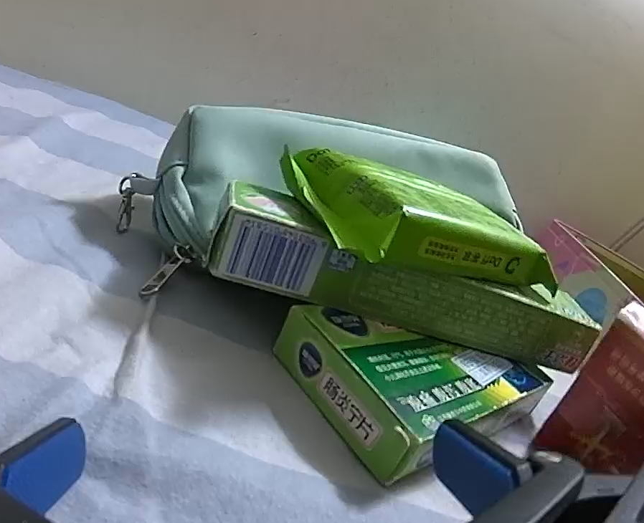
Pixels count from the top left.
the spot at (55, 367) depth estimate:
6.5 in
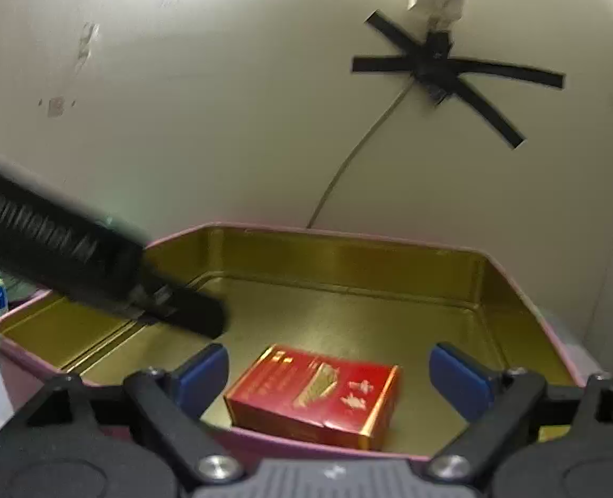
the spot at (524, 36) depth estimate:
13.2 in
